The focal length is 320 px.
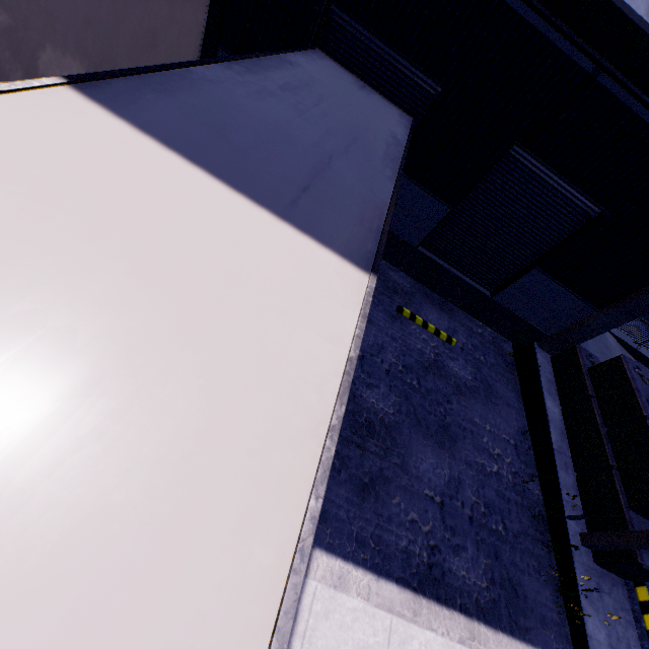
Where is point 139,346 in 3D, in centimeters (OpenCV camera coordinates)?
(-83, 10, 146)

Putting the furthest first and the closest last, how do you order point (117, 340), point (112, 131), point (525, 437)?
1. point (525, 437)
2. point (112, 131)
3. point (117, 340)

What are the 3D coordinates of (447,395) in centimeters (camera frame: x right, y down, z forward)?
(331, 192, 873)

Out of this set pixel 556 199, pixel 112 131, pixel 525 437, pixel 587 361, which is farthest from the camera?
pixel 587 361

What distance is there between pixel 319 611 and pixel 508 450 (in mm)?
6559

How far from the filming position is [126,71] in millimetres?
2758

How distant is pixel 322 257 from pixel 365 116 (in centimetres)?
452

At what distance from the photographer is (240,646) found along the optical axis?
3.43 ft

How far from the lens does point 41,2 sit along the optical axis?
4.07 m

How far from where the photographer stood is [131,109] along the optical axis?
251cm

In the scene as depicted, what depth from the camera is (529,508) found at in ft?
25.5

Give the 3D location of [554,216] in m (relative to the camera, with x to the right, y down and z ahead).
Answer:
(5.94, -2.79, 8.39)

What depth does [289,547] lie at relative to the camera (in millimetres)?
1275

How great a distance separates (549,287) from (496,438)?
471 centimetres

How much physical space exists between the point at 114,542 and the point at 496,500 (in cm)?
856

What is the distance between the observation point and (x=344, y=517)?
5641 millimetres

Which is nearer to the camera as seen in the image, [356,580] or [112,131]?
[112,131]

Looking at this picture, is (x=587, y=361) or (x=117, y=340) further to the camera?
(x=587, y=361)

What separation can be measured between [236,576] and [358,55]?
9.28 meters

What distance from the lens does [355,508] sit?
229 inches

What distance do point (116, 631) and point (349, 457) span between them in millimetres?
5761

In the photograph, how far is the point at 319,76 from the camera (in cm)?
584

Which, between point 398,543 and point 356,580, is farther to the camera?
point 398,543
